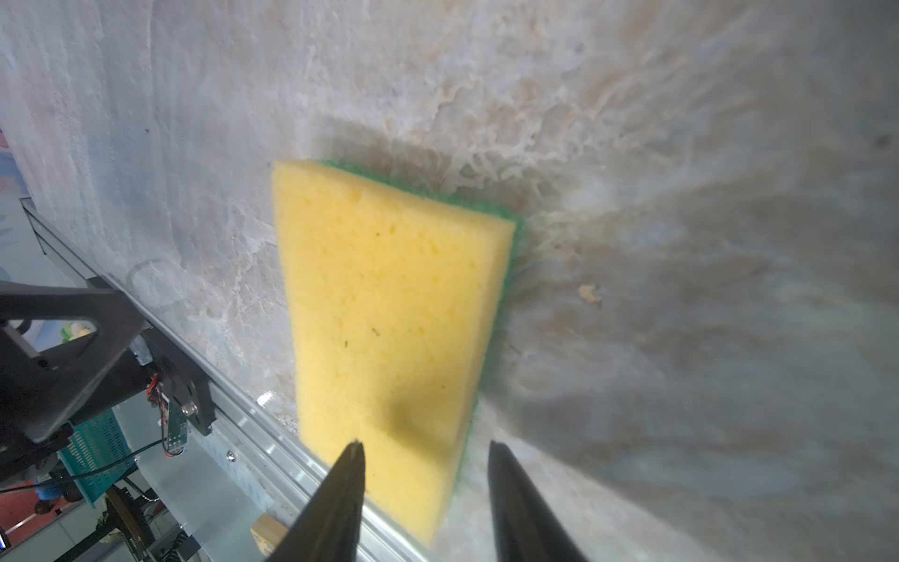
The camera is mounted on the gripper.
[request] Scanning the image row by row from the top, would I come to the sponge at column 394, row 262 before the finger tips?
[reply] Yes.
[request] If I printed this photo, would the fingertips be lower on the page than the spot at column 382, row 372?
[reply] Yes.
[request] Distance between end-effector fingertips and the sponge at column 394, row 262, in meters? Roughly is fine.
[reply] The sponge at column 394, row 262 is 0.06 m away.
